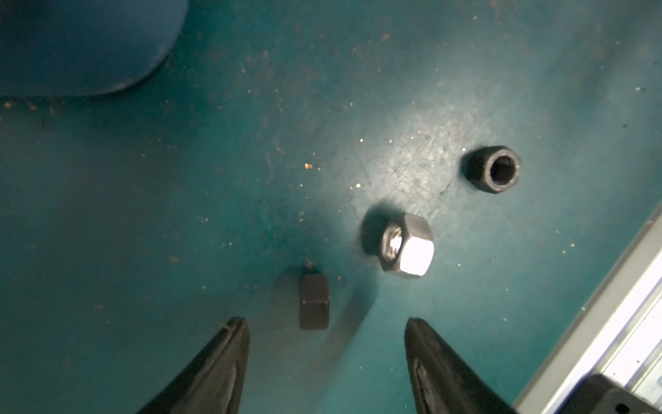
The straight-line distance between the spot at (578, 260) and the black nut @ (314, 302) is 0.144 meters.
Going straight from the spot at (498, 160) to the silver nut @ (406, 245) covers 0.059 meters.
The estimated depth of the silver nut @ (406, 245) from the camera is 0.089 meters.
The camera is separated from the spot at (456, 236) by 0.115 meters.
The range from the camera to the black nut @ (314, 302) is 0.094 meters.
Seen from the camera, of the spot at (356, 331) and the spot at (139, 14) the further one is the spot at (356, 331).
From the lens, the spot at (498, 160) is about 0.104 meters away.
